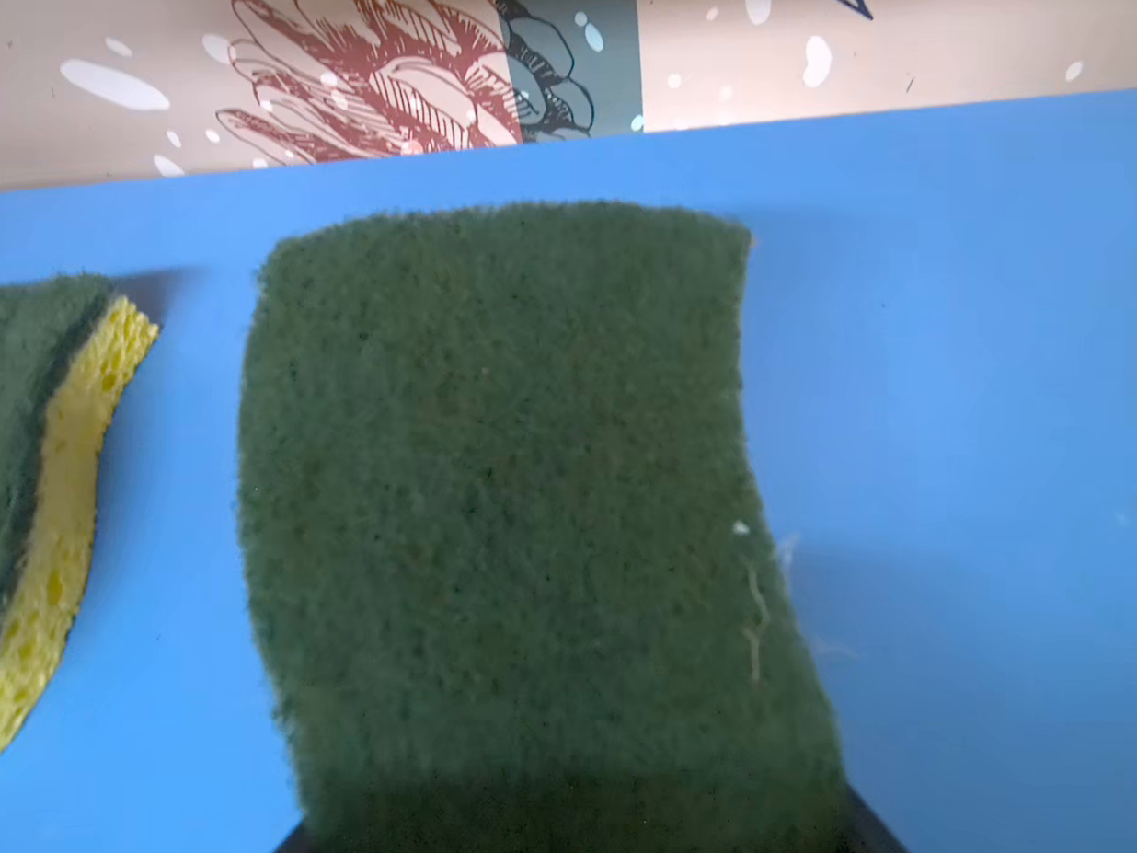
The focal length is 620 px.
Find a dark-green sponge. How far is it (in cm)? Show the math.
Location: (554, 707)
Edges: (269, 667), (780, 578)
Size in pixels = √((780 - 269)² + (667 - 578)²) = 519 px
Actual size ≈ 6.2 cm
Depth = focal length · actual size / size in pixels = 620 · 6.2 / 519 = 7.4 cm
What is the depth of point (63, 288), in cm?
16.2
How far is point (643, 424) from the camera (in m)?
0.078
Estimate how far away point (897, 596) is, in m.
0.128
